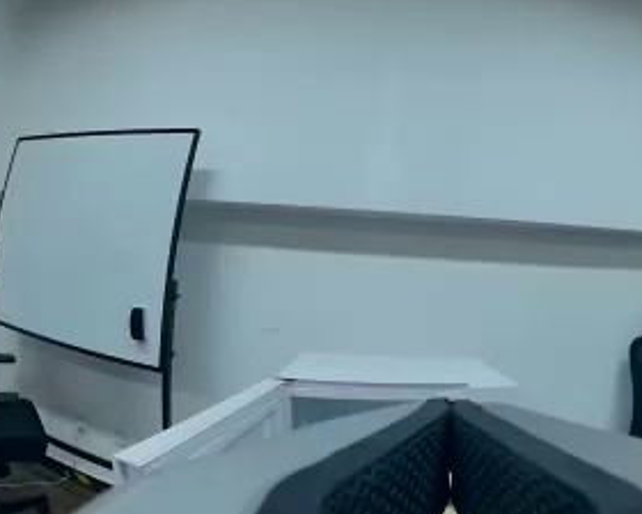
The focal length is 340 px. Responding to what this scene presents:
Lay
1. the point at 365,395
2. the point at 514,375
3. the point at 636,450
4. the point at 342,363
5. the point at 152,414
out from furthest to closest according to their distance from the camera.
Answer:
the point at 152,414 > the point at 514,375 > the point at 342,363 > the point at 365,395 > the point at 636,450

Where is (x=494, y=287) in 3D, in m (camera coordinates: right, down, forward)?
(0.654, 0.130, 1.213)

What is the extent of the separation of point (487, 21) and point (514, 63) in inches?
10.34

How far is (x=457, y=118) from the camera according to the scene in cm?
122.2

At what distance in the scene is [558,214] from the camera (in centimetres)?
108.2

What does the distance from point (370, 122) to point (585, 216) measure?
3.089 feet

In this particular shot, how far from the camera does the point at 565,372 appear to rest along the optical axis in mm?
1096

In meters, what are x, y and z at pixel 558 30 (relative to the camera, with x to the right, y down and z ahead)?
(1.043, -1.096, 1.166)

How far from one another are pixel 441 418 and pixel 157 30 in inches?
85.48

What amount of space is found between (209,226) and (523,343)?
1377 millimetres

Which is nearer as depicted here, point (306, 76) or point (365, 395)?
point (365, 395)

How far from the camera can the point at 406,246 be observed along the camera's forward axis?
132.0 cm

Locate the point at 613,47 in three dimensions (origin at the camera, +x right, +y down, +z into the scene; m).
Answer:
(1.339, -1.051, 1.088)

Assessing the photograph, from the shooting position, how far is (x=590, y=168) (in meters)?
1.07

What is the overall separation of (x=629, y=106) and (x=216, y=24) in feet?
6.64

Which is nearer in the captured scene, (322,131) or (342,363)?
(342,363)

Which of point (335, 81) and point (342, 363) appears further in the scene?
point (335, 81)

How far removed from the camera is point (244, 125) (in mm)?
1430

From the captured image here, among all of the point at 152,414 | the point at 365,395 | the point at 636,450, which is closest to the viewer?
the point at 636,450

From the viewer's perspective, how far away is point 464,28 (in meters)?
1.27

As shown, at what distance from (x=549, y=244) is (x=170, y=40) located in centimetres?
203.4

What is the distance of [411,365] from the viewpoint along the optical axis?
2.357ft

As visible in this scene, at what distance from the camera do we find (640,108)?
1027 millimetres
